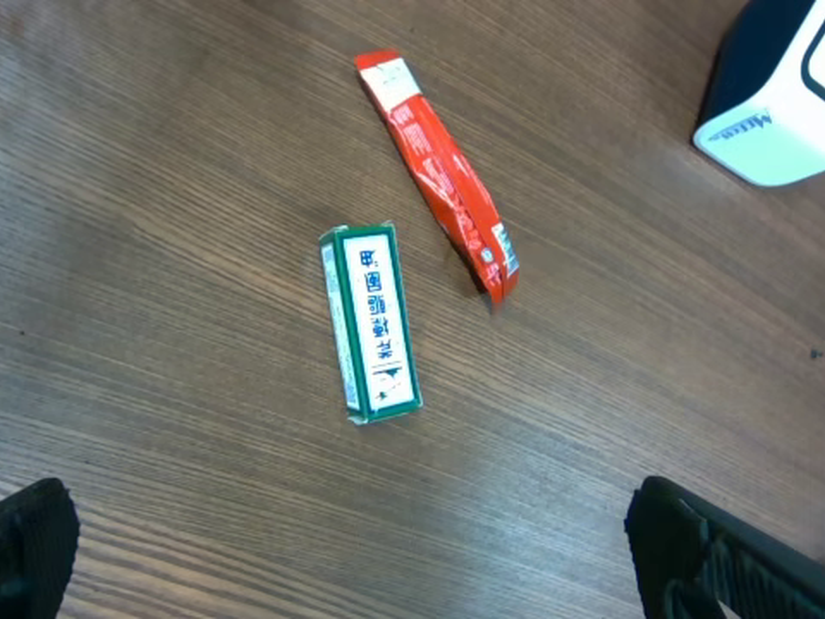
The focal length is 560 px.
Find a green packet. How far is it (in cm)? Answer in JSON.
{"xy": [360, 255], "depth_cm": 27.1}
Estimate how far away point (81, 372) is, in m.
0.255
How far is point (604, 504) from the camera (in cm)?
35.0
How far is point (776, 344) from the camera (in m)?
0.406
